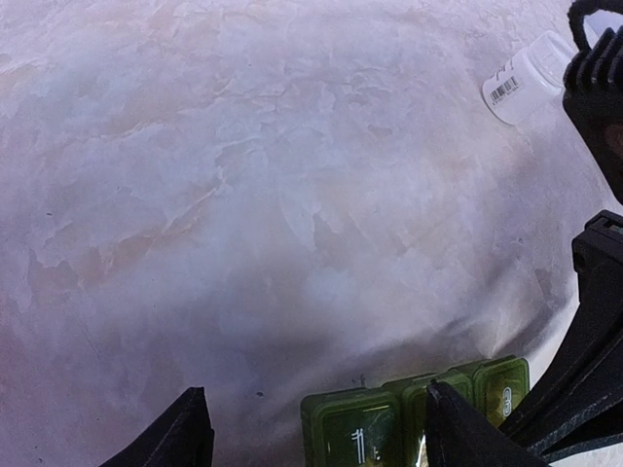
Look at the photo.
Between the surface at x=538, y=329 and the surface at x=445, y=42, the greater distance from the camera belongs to the surface at x=445, y=42.
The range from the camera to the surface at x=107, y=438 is 89 mm.
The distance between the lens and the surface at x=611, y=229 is 102 mm.
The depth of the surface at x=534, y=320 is 145 mm.
